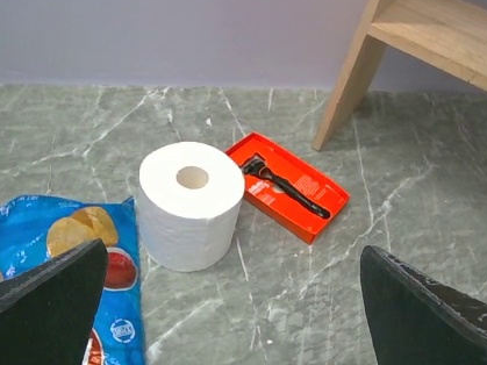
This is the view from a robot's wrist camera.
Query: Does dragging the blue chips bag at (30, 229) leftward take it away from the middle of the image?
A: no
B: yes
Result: B
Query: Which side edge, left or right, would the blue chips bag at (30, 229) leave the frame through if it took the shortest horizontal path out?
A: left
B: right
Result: A
